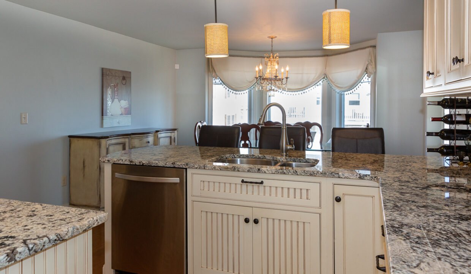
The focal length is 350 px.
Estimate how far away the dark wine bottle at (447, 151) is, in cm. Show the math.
Edge pixels: (426, 150), (467, 150)
Real span ≈ 25.6 cm
Span in the image = 467 - 426 = 41 px
Distance from the camera = focal length × real span / span in the image = 350 × 25.6 / 41 = 218.5 cm
